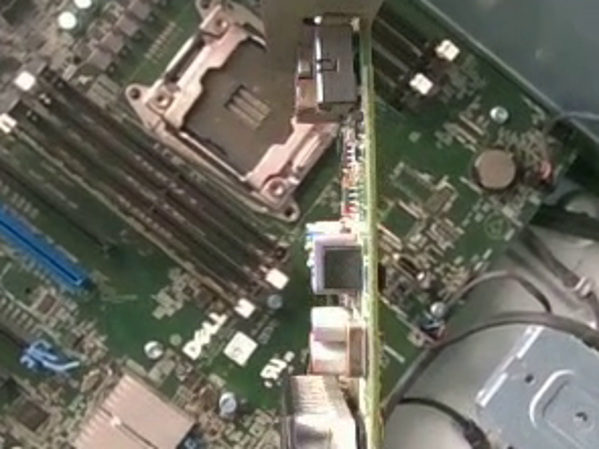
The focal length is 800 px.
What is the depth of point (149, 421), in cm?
38.1
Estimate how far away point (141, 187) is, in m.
0.38
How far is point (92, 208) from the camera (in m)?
0.38
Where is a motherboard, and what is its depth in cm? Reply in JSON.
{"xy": [43, 271], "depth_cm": 38.5}
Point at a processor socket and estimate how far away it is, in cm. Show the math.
Pixel: (216, 104)
Opposite edges: (177, 53), (314, 161)
Span in the image = √((314 − 177)² + (161 − 53)²) = 174 px
Physical span ≈ 8.4 cm
Depth = focal length × physical span / span in the image = 800 × 8.4 / 174 = 38.6 cm
